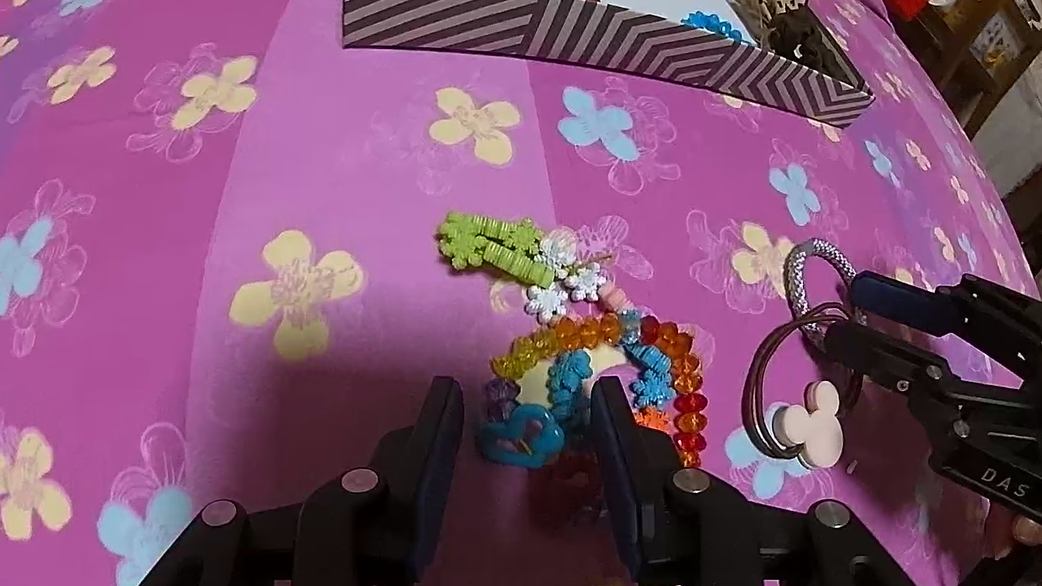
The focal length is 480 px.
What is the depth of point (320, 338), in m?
0.125
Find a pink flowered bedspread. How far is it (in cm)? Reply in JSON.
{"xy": [185, 288], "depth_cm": 11.7}
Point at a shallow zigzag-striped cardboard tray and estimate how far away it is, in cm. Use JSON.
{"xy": [388, 11], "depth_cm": 16.3}
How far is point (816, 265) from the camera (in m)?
0.199
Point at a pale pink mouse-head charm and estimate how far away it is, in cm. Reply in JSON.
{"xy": [810, 424], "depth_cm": 15.0}
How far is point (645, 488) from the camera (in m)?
0.077
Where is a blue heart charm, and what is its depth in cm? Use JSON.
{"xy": [530, 438], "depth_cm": 12.1}
